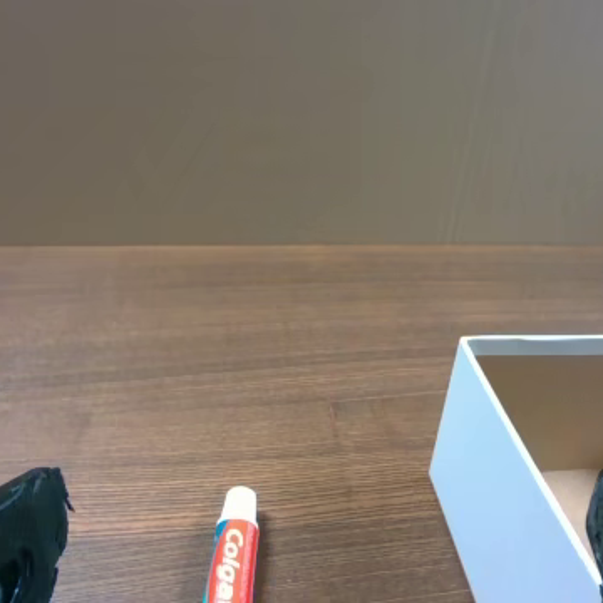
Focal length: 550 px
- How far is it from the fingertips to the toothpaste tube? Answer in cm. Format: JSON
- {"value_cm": 18.3}
